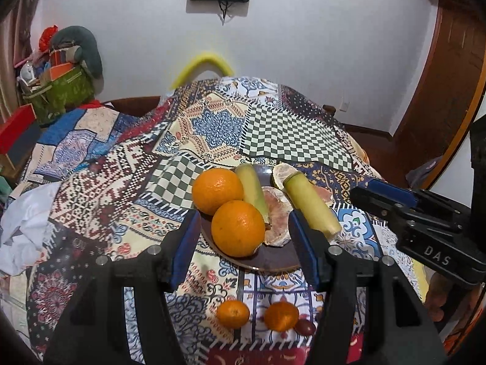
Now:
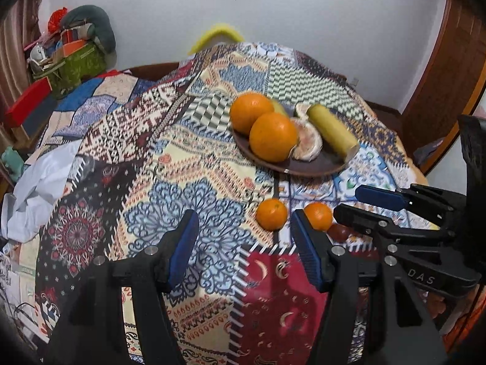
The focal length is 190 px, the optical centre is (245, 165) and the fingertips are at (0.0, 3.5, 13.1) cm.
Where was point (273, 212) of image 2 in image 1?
[233, 315]
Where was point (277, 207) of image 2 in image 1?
[236, 312]
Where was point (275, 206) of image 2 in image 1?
[235, 311]
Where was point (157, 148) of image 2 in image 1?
[116, 235]
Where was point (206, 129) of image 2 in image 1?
[168, 208]
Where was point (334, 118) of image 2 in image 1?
[315, 188]
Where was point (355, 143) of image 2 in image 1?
[335, 228]
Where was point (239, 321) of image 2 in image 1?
out of view
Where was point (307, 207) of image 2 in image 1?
[270, 309]
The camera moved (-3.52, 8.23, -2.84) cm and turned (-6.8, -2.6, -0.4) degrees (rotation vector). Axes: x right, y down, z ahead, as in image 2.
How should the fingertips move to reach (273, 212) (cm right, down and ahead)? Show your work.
In image 1: (233, 315)
Lens distortion: too large to triangulate
Depth by eye ≈ 18.5 cm
Right of the camera = (x − centre x) × depth / focal length = (273 − 245) × 18.5 / 190 = 2.7 cm
Down from the camera = (y − centre y) × depth / focal length = (212 − 165) × 18.5 / 190 = 4.6 cm
Offset = (right, down, depth) − fingertips = (2.7, 4.6, 18.5) − (0.0, 3.5, 13.1) = (2.7, 1.1, 5.4) cm
Would the fingertips close on that exact spot? no
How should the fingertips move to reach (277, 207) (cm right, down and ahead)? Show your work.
In image 1: (236, 312)
Lens distortion: too large to triangulate
Depth by eye ≈ 18.7 cm
Right of the camera ≈ 3.2 cm
Down from the camera ≈ 4.3 cm
Offset = (right, down, depth) − fingertips = (3.2, 4.3, 18.7) − (0.0, 3.5, 13.1) = (3.2, 0.8, 5.6) cm
Would the fingertips close on that exact spot? no
